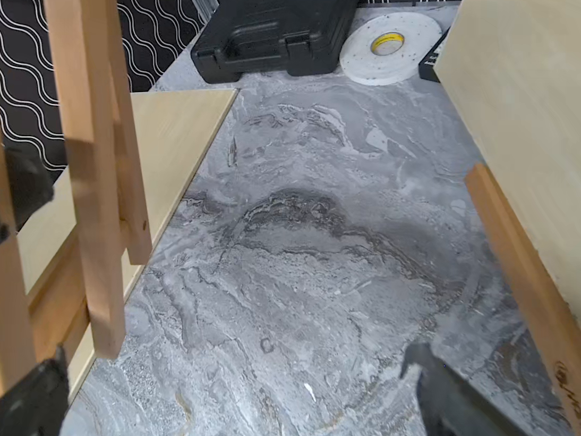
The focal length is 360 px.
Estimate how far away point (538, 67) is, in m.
0.221
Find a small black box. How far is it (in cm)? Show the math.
Location: (279, 23)
Endpoints: (205, 26), (354, 12)
Apparent size = sqrt((354 - 205)^2 + (26 - 12)^2) = 150 px
Real size ≈ 23.1 cm
Depth = focal length * real size / apparent size = 360 * 23.1 / 150 = 55.4 cm
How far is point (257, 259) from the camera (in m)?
0.376
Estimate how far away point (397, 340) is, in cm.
28.1
